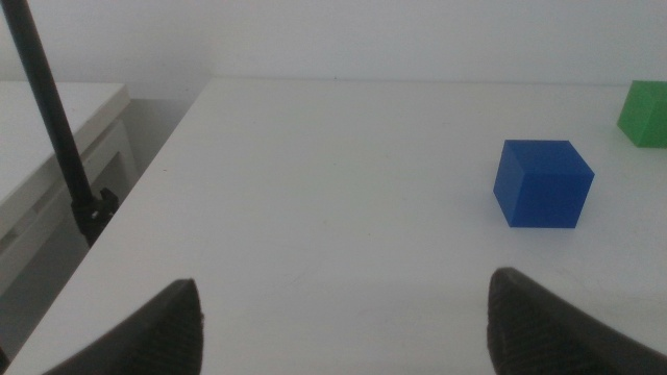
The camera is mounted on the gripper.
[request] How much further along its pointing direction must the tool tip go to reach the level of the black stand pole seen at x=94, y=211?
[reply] Approximately 32.4 centimeters
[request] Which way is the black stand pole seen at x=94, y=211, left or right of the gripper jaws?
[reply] Left
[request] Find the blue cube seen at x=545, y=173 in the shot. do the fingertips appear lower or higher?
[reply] Lower
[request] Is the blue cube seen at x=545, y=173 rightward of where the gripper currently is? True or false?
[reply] True
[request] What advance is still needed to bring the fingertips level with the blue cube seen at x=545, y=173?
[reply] Approximately 21.1 centimeters
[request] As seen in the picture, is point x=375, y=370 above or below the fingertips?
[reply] Below
